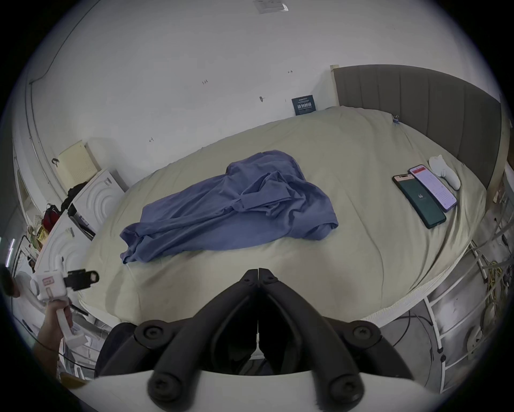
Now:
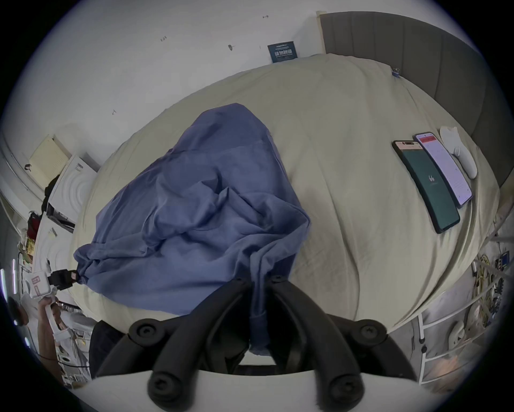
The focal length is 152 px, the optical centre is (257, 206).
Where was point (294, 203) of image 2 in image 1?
[334, 214]
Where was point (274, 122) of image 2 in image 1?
[311, 167]
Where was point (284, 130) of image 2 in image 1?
[320, 172]
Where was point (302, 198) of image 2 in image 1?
[337, 212]
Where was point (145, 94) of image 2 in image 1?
[183, 129]
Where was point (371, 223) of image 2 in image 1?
[381, 223]
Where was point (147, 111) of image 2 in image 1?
[184, 145]
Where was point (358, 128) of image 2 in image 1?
[368, 169]
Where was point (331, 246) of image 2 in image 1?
[359, 237]
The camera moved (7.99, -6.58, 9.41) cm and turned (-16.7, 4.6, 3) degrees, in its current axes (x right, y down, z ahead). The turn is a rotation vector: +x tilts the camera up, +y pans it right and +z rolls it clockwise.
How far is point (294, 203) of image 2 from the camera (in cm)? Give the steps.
Same point in image 1: (334, 214)
Lens distortion: too large to triangulate
Estimated depth ≈ 17.0 cm
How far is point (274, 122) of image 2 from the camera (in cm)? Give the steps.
Same point in image 1: (311, 167)
Lens distortion: too large to triangulate
Estimated depth ≈ 26.6 cm
